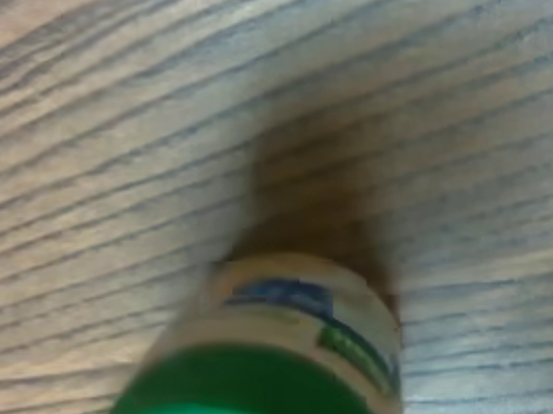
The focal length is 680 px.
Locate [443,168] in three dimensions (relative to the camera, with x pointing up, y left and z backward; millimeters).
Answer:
(10, -45, -182)

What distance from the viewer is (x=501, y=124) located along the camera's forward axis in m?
0.18

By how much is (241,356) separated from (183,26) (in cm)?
10.3

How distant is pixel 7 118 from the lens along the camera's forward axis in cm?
20.6

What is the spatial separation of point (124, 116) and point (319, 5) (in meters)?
0.06

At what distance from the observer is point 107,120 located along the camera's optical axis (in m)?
0.20

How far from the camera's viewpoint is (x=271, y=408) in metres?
0.10

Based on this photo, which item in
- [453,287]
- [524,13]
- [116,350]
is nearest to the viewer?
[524,13]

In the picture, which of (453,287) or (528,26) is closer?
(528,26)

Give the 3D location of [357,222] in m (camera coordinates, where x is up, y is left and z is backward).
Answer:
(-0.005, -0.023, -0.191)

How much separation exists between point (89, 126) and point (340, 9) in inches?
3.12

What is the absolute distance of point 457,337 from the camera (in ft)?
0.63

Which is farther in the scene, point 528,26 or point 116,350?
point 116,350

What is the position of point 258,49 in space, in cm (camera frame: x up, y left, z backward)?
(4.2, 0.4, -18.5)

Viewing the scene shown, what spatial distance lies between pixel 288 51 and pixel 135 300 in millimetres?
89

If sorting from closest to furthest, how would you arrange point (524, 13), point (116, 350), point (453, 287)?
point (524, 13)
point (453, 287)
point (116, 350)

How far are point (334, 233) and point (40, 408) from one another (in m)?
0.12

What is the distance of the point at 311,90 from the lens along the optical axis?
7.26 inches

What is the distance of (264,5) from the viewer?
181 millimetres

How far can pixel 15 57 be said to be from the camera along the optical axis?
20.0cm

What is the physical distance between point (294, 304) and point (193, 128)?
0.07 metres

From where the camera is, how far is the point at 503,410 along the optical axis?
0.642ft

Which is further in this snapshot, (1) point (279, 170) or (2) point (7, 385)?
(2) point (7, 385)
